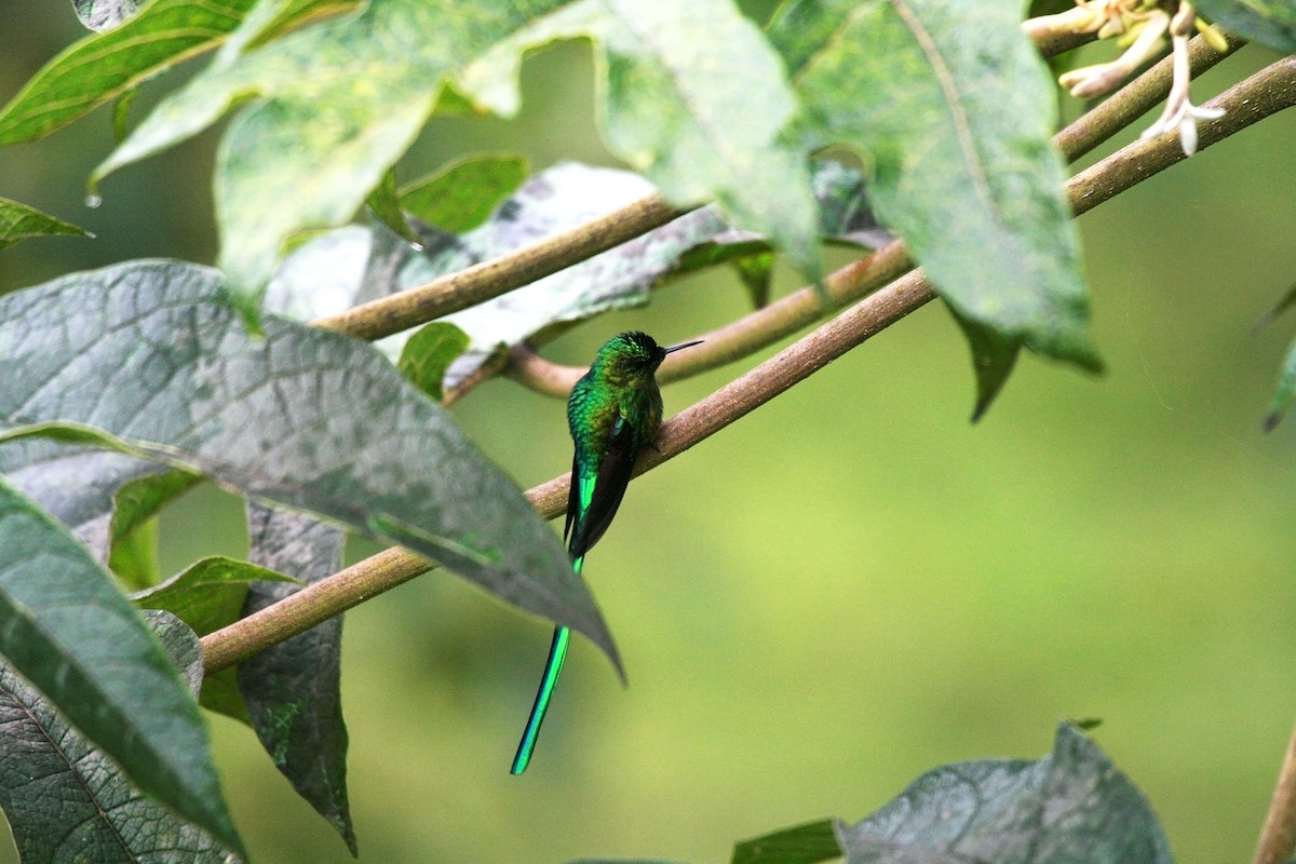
From the lens, the green leaf at (299, 667) is about 0.570 m away.
From the viewpoint of this photo, the dark green leaf at (206, 592) is 0.561 m away.
Between the mottled leaf at (530, 223) and the dark green leaf at (206, 592), the distance is 0.199 m.
The spot at pixel (655, 72) is at a depth of 0.402 m.
The distance of the hummingbird at (602, 470) from the spot at pixel (655, 72) is about 0.286 m.
The spot at pixel (167, 711) lies at a distance from the green leaf at (299, 667) of about 0.167 m.
The camera is separated from the hummingbird at (602, 470) by 0.673 m.
